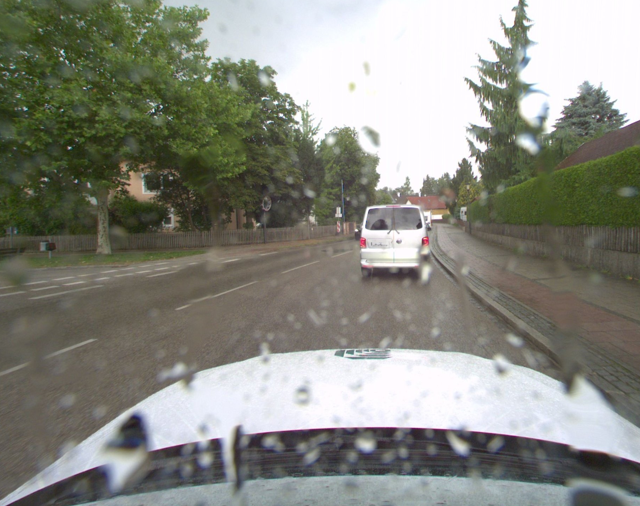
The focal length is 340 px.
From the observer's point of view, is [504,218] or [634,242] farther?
[504,218]

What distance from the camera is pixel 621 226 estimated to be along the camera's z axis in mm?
6628

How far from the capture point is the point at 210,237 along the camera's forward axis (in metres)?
21.9

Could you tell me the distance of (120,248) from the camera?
22117 mm

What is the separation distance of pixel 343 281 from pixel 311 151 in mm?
16943

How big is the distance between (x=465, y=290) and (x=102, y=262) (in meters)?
13.9

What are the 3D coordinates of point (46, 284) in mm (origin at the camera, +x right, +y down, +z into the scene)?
(-7266, 757, 10231)

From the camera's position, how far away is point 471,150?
19.8 metres

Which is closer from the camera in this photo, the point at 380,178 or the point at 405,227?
the point at 405,227

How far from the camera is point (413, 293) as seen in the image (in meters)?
8.26

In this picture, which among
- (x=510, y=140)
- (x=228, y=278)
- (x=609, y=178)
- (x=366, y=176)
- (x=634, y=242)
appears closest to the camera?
(x=634, y=242)

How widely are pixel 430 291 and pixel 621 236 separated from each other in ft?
14.1

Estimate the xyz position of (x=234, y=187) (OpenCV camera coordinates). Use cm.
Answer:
(-489, -384, 2042)

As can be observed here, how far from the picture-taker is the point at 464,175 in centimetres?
5142

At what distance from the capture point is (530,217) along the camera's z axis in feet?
36.6

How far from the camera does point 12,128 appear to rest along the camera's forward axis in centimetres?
1127

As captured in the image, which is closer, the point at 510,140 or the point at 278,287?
the point at 278,287

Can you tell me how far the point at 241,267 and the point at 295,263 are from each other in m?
1.89

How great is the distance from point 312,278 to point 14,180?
16.1 metres

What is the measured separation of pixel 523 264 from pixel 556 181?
2631mm

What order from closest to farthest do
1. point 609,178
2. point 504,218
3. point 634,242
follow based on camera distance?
point 634,242 → point 609,178 → point 504,218

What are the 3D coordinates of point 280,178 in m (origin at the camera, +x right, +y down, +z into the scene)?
(-2.26, -4.38, 20.38)

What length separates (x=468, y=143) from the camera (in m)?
19.8
